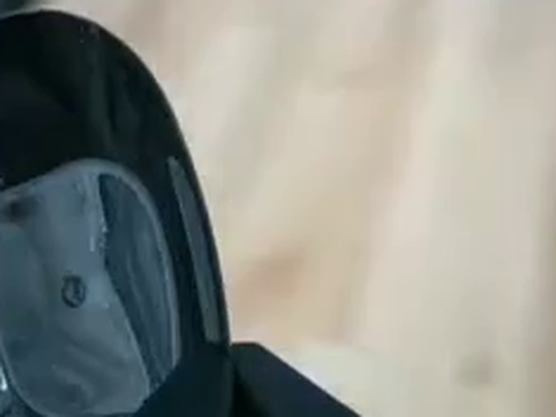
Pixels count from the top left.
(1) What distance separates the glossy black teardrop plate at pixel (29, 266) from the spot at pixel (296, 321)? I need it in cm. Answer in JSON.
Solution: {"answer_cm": 21.9}
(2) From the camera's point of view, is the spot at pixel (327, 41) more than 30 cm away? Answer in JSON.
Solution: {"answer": true}
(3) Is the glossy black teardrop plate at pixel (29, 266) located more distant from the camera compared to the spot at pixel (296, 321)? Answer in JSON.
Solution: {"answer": false}
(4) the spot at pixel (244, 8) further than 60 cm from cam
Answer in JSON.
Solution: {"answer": false}
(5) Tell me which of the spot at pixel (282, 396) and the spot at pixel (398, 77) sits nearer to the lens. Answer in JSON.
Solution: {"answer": "spot at pixel (282, 396)"}
